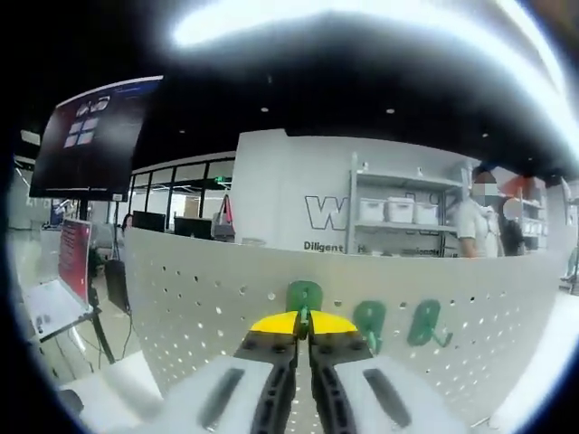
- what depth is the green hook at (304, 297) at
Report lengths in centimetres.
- Close to 12.7 cm.
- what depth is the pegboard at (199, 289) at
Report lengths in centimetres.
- Close to 15.5 cm.
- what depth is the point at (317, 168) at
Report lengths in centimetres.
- Close to 263.7 cm.
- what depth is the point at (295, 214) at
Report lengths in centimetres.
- Close to 263.2 cm.
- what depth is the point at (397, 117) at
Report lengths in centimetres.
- Close to 204.2 cm.
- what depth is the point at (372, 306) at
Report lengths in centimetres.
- Close to 12.7 cm.
